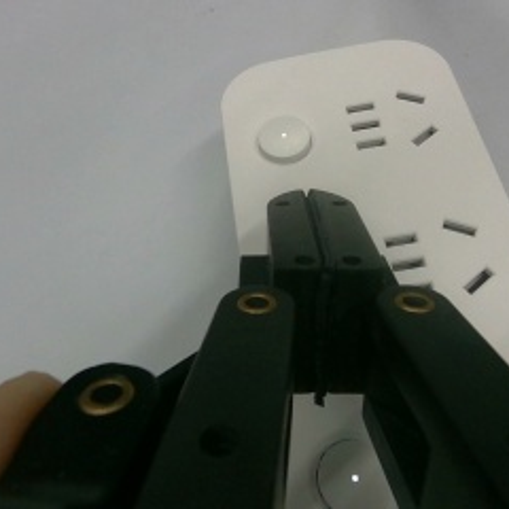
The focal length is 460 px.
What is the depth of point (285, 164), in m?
0.129
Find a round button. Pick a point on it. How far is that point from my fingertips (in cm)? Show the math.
Where the fingertips would meet: pixel (314, 263), depth ≈ 11.2 cm
Round button: pixel (283, 138), depth ≈ 13.1 cm
Forward = object depth − fingertip depth = 13.1 − 11.2 = 1.9 cm
Right of the fingertips ≈ -0.7 cm
Down from the fingertips ≈ -3.5 cm
Distance = √(forward² + right² + down²) = √(1.9² + (-0.7)² + (-3.5)²) = 4.0 cm
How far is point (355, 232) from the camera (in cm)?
9.3
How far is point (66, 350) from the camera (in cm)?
14.2
